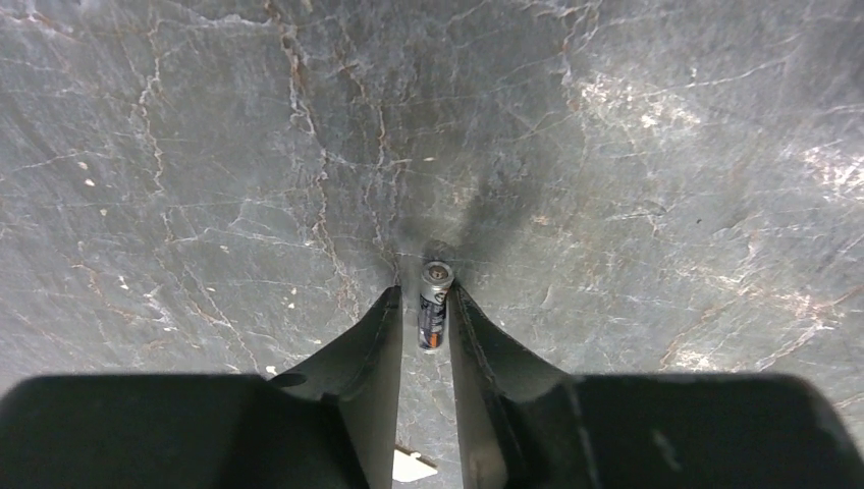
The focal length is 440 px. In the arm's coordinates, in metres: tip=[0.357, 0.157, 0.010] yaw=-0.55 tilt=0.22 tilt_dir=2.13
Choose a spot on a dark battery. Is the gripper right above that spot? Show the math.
Dark battery: at (436, 277)
Where the gripper would land: (425, 296)
Gap right in the image ≈ 0.004 m
Gap up in the image ≈ 0.008 m
Image right, in the arm's axes = (cos(yaw), sin(yaw)) = (cos(-0.55), sin(-0.55)) = (0.853, -0.523)
Image up, in the arm's axes = (-sin(yaw), cos(yaw)) = (0.523, 0.853)
Move = gap right × image right + gap up × image up = 0.004 × (0.853, -0.523) + 0.008 × (0.523, 0.853) = (0.008, 0.005) m
Goal = tip + move = (0.357, 0.157) + (0.008, 0.005) = (0.365, 0.162) m
Length of the move = √(0.008² + 0.005²) = 0.009 m
Lined up (within 0.02 m)? 0.009 < 0.02, so yes
